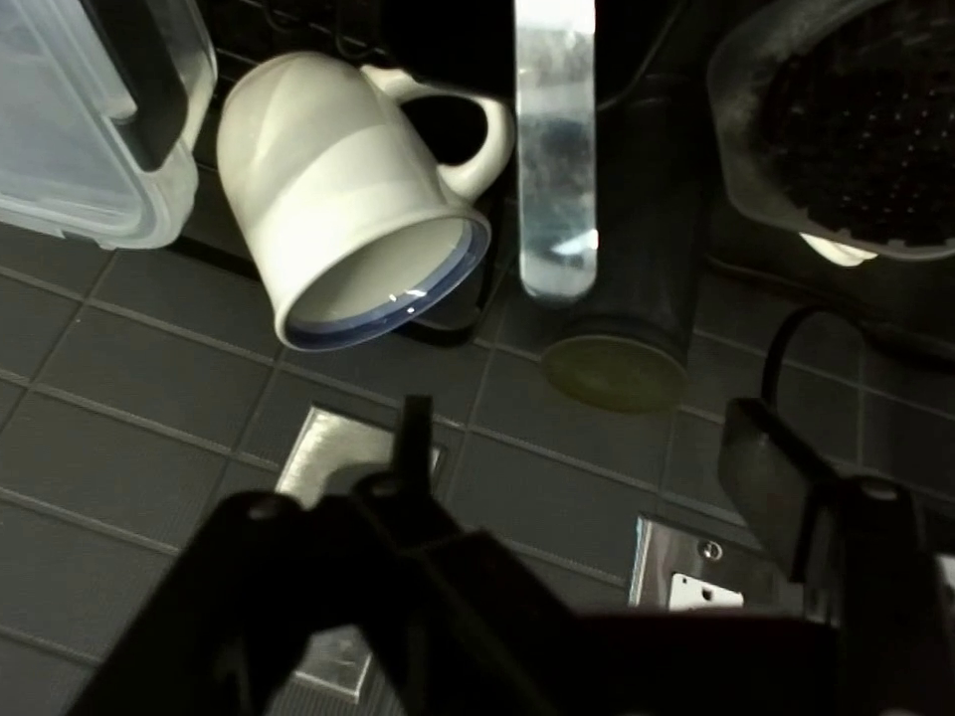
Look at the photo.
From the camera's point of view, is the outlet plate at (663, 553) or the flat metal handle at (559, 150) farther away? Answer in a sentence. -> When the flat metal handle at (559, 150) and the outlet plate at (663, 553) are compared by camera distance, the farther is the outlet plate.
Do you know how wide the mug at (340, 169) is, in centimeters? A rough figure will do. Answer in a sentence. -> The mug at (340, 169) is approximately 11 cm in width.
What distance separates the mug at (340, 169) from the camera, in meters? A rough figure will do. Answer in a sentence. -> The mug at (340, 169) lies at roughly 0.25 m from the camera.
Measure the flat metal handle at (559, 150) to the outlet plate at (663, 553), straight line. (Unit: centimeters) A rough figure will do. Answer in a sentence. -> A string stretched from the flat metal handle at (559, 150) to the outlet plate at (663, 553) would measure 24 cm.
